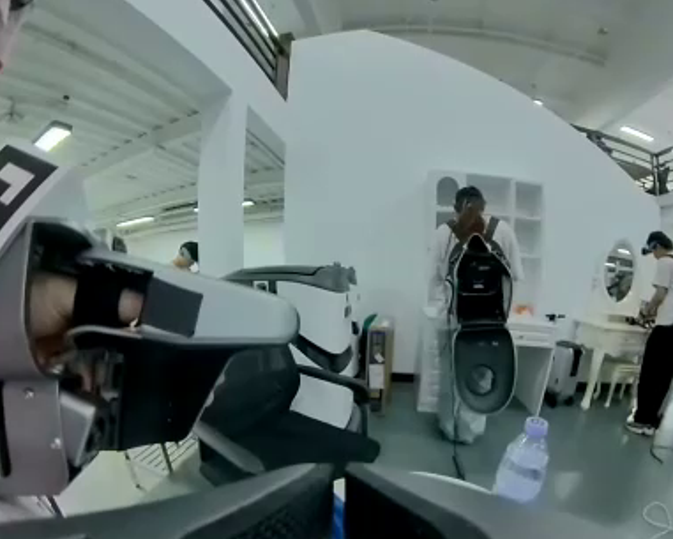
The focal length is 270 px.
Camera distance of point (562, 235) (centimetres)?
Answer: Depth: 194 cm.
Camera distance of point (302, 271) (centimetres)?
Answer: Depth: 116 cm.
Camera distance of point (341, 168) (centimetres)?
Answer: Depth: 237 cm.
